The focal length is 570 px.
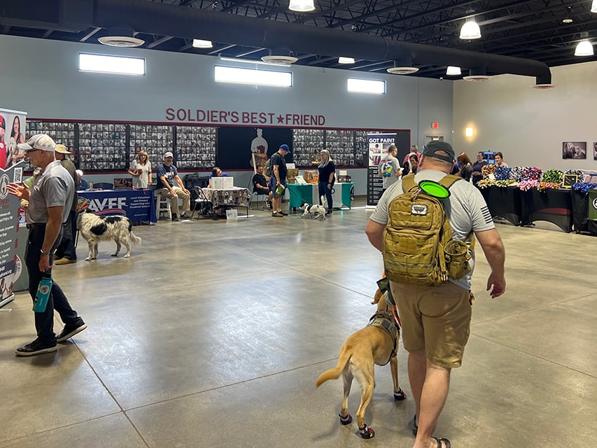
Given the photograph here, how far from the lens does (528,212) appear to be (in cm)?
1146

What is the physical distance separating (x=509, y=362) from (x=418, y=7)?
11.3 m

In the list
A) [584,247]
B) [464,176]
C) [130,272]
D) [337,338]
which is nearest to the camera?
[337,338]

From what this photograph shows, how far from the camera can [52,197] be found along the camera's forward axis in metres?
3.99

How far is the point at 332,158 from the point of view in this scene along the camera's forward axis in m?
17.8

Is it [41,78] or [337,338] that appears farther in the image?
[41,78]

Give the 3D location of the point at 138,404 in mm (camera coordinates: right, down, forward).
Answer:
(-963, 1089, 3449)

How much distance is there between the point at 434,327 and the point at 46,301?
2882 mm

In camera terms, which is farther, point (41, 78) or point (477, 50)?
point (477, 50)

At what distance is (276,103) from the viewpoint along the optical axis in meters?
16.6

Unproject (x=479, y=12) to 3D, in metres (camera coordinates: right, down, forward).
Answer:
(3.99, -4.66, 12.32)

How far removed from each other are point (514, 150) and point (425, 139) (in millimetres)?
3054

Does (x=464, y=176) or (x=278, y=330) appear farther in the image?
(x=464, y=176)

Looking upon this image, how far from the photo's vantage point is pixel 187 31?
912 centimetres

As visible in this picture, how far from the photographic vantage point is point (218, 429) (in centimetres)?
313

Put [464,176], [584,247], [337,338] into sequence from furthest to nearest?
1. [464,176]
2. [584,247]
3. [337,338]

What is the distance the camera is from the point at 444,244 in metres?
2.58

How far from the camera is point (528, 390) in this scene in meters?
3.60

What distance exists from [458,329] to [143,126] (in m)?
13.3

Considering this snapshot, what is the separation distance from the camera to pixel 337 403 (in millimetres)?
3447

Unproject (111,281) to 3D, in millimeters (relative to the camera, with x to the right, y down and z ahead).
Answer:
(-2198, 672, 6730)

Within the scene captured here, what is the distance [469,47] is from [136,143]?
9696mm

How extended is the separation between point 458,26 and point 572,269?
8.83 m
